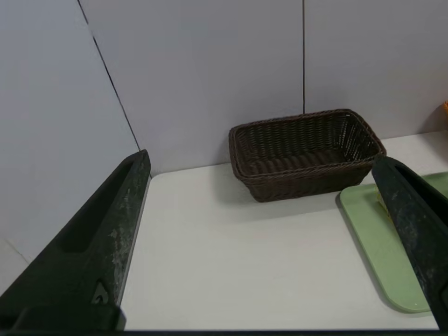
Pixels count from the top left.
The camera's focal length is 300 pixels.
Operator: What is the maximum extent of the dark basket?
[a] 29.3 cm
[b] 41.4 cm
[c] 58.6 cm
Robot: a
